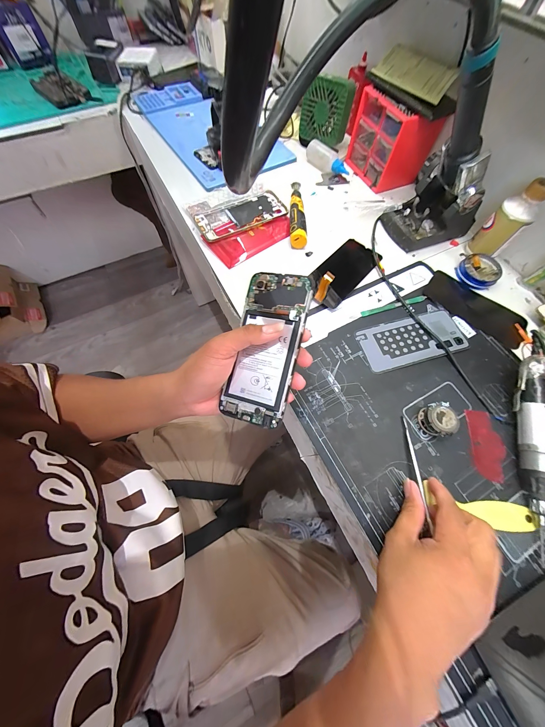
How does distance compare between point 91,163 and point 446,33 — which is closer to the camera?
point 446,33

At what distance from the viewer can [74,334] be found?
1.159 m

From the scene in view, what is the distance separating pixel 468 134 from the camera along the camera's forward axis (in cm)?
32.4

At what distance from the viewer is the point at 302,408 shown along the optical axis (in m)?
0.327

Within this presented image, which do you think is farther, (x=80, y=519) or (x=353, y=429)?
(x=353, y=429)

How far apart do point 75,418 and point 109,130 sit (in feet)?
2.150

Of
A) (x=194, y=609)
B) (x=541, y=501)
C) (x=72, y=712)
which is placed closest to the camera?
(x=72, y=712)

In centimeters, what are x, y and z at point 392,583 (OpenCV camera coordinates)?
(10.5, 19.3, 21.7)

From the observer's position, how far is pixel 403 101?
0.414m

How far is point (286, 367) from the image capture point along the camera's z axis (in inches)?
9.90

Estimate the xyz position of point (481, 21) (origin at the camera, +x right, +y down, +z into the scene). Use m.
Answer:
(0.194, -0.318, 0.230)

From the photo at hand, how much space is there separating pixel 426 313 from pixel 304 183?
0.359 meters

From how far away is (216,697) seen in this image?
355mm

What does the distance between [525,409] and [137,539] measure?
49.3 centimetres

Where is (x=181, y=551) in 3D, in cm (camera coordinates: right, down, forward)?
(-11.8, 24.2, 32.0)

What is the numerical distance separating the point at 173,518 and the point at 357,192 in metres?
0.673

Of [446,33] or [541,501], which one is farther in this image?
[446,33]

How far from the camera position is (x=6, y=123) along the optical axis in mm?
496

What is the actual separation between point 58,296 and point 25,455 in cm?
134.6

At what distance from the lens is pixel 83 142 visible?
546 mm

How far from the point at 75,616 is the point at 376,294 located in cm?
49.4

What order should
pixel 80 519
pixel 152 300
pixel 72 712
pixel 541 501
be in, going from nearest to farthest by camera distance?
pixel 72 712 → pixel 80 519 → pixel 541 501 → pixel 152 300

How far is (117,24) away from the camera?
57.3 cm
